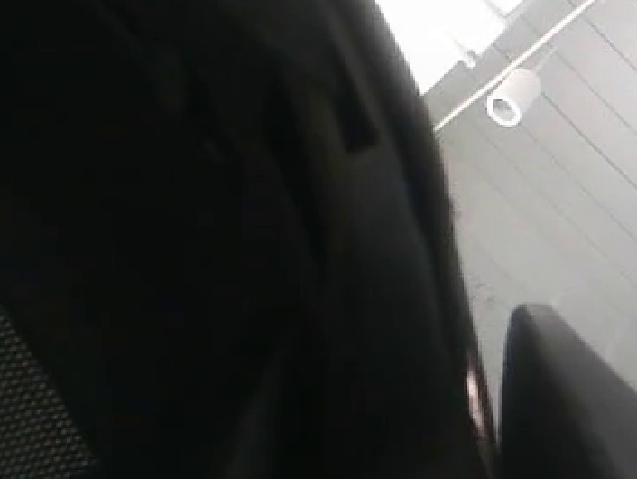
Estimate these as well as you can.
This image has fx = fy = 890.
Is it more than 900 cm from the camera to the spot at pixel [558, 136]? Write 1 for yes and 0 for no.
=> 0
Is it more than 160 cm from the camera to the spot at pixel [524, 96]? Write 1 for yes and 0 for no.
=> 1
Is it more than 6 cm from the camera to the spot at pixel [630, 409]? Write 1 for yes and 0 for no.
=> 1
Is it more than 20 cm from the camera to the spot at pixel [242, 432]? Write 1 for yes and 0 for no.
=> 0
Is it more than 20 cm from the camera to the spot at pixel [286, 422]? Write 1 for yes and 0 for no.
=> 0
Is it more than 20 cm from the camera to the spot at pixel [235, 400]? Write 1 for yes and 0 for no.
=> 0
